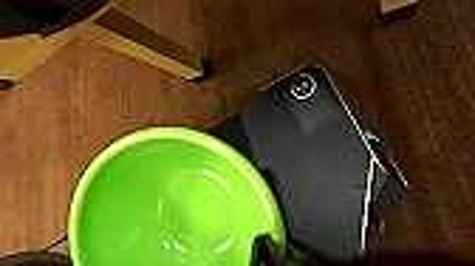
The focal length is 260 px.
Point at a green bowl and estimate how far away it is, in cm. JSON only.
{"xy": [173, 205], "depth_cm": 17.2}
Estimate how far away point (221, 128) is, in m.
0.72
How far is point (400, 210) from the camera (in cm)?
67.0
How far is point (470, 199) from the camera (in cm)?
60.1
